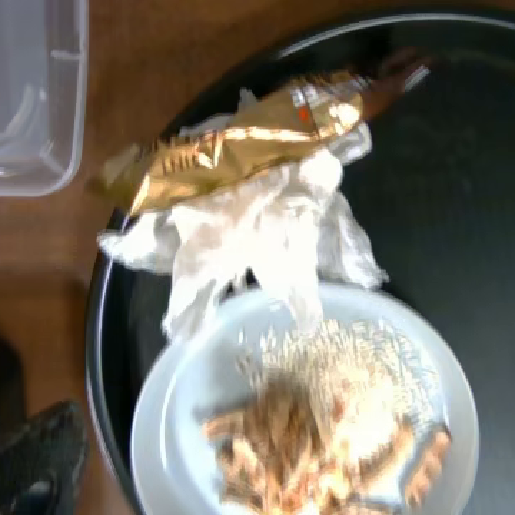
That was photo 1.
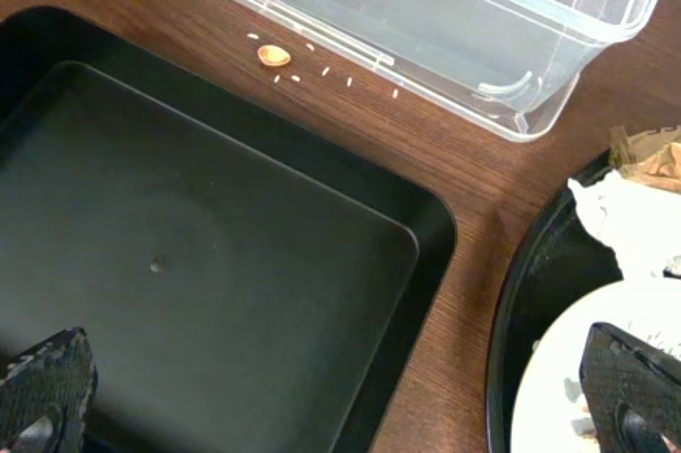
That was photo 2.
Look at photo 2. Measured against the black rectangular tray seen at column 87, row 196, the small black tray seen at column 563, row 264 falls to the right in the image.
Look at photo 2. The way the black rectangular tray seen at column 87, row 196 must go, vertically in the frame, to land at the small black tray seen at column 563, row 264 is down.
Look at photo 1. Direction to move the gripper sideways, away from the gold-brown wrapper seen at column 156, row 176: right.
